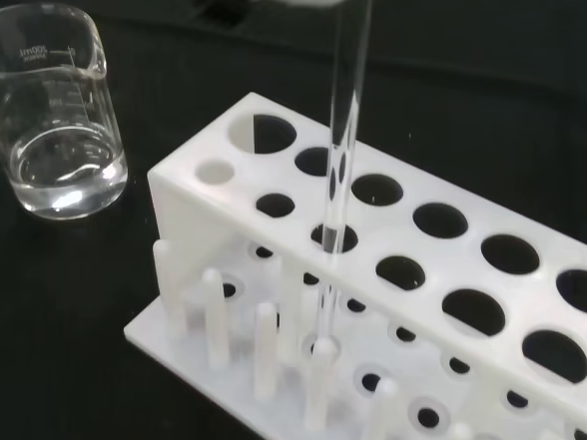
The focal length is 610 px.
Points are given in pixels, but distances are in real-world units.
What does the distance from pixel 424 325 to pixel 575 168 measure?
242 mm

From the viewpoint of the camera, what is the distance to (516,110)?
43.1cm

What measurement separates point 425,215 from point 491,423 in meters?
0.098

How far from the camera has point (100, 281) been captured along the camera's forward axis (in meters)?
0.322

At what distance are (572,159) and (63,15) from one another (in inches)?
12.52

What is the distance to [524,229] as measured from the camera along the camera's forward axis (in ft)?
0.772

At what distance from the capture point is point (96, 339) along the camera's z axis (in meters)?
0.299

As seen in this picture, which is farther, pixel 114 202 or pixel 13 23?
pixel 114 202

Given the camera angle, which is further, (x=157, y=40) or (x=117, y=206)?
(x=157, y=40)

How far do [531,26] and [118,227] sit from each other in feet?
1.226

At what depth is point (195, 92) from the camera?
1.432 feet

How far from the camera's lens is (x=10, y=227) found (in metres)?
0.345

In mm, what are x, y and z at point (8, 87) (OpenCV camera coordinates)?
(-132, -62, 286)

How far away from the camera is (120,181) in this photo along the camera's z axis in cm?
35.9

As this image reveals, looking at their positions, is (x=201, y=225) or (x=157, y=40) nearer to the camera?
(x=201, y=225)

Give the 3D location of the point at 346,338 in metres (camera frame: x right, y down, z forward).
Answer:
(0.026, 0.058, 0.296)

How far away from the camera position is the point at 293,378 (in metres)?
0.279

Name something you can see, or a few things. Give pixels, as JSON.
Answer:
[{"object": "clear glass rod", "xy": [344, 154]}]
